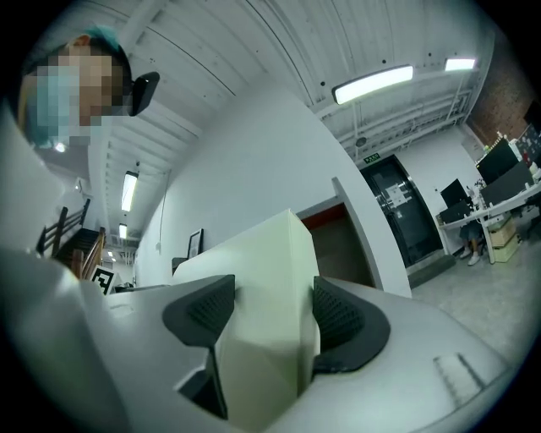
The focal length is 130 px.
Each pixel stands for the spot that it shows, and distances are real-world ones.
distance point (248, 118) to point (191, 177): 73.1 centimeters
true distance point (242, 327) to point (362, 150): 317.7 centimeters
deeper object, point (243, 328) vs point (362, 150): point (362, 150)
